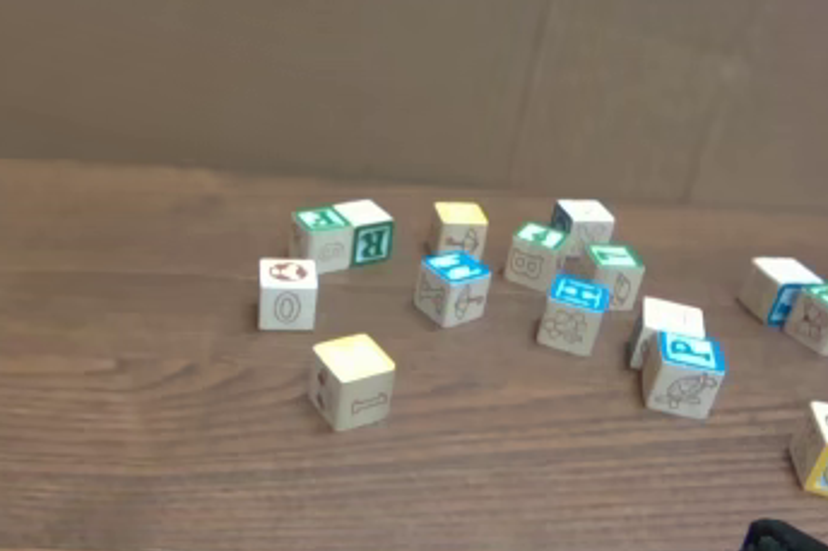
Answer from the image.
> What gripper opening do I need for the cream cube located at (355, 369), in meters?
Maybe 0.039 meters.
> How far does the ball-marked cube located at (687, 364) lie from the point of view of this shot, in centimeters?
Looks like 37.5 centimeters.
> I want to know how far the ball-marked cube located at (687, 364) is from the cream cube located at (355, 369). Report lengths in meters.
roughly 0.163 meters
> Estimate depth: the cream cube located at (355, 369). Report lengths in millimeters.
The cream cube located at (355, 369) sits about 351 millimeters away.
